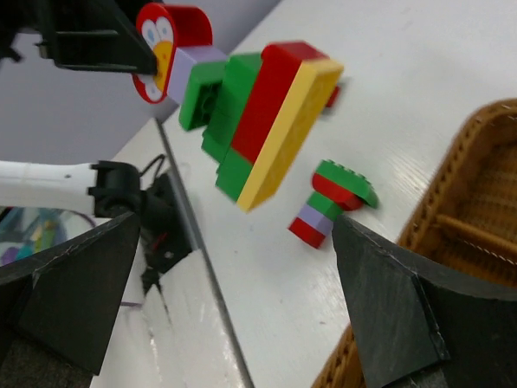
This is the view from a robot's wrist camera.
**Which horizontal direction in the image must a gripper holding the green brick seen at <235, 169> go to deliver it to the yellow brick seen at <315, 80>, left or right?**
right

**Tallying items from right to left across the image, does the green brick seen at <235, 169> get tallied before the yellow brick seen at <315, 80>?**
no

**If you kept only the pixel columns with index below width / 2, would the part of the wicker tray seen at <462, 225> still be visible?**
no

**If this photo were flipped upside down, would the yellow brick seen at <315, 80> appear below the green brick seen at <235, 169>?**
yes

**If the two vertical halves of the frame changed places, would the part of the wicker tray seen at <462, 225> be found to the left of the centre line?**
yes

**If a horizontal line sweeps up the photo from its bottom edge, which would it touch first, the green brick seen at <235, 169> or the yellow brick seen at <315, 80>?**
the green brick

